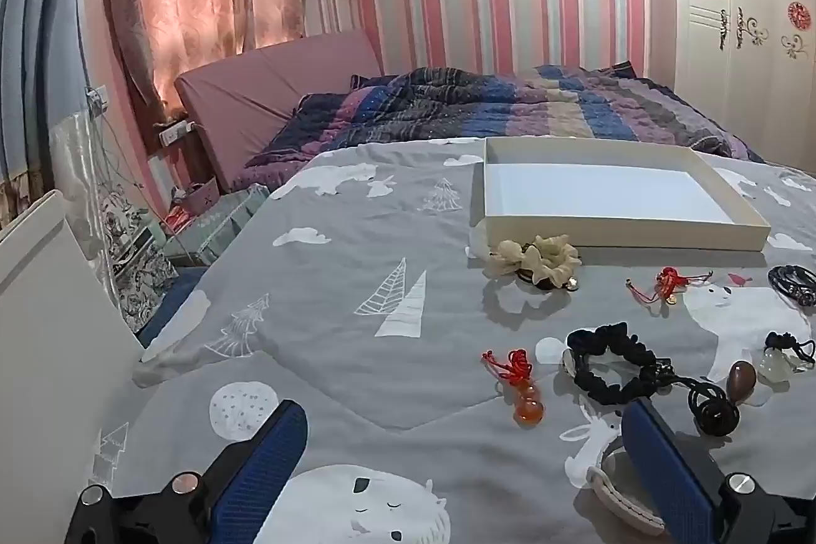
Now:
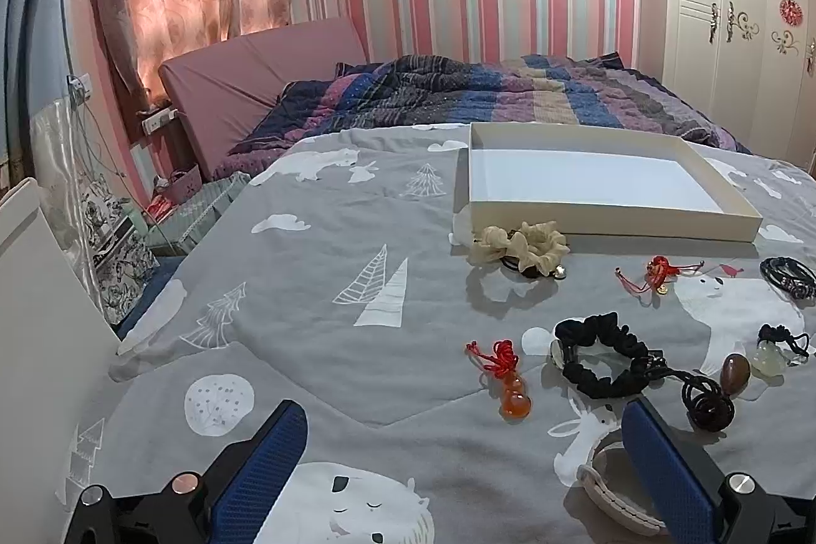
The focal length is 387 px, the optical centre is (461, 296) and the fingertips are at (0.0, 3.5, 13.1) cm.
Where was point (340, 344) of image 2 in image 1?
[361, 353]
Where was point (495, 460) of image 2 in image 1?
[509, 463]
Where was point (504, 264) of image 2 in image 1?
[519, 277]
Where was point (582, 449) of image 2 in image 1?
[592, 452]
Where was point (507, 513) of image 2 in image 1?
[519, 513]
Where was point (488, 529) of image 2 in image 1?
[501, 528]
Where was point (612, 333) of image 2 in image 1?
[622, 342]
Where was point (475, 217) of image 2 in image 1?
[491, 231]
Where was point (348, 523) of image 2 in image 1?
[369, 522]
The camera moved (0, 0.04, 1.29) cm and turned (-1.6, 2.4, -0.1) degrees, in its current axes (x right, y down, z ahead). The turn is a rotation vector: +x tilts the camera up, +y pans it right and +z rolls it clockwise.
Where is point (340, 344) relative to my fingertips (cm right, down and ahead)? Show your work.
In image 1: (361, 353)
Lens distortion: small
With the camera's turn undone = (361, 353) rotated by (1.6, -2.4, 0.1) degrees = (344, 342)
Shift in x = 344 - 340 = 4 px, too small to triangulate
Estimated depth ≈ 26.4 cm
Right of the camera ≈ -8.6 cm
Down from the camera ≈ 3.4 cm
Offset = (right, down, depth) - fingertips = (-8.6, 3.4, 26.4) - (0.0, 3.5, 13.1) = (-8.6, -0.1, 13.3) cm
If I closed now, would that point be between the fingertips? no
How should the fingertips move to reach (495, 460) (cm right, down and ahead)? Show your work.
In image 1: (509, 463)
Lens distortion: too large to triangulate
Estimated depth ≈ 19.9 cm
Right of the camera ≈ 1.9 cm
Down from the camera ≈ 9.0 cm
Offset = (right, down, depth) - fingertips = (1.9, 9.0, 19.9) - (0.0, 3.5, 13.1) = (1.9, 5.5, 6.8) cm
If I closed now, would that point be between the fingertips? no
